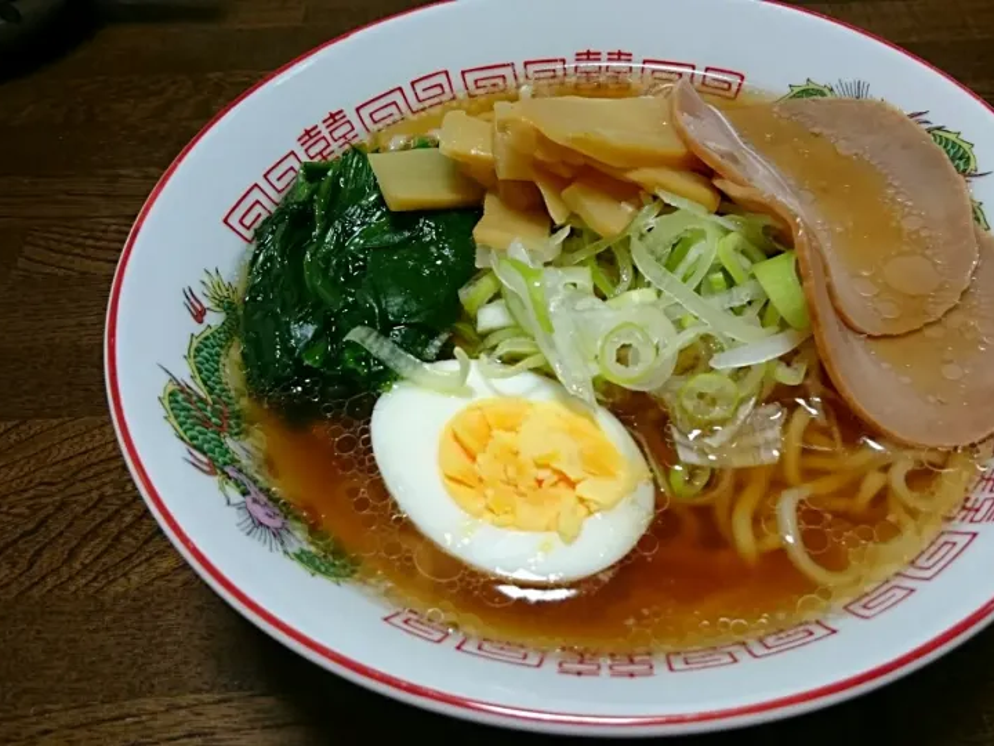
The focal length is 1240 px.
- the green vegetable seen at (x=347, y=285) real width: 4 cm
- longest extent of the halved boiled egg: 6 cm
- the halved boiled egg span across: 4 cm
- Euclidean distance the green vegetable seen at (x=347, y=285) to the halved boiled egg seen at (x=514, y=475): 6 cm
- the halved boiled egg depth value: 23 cm
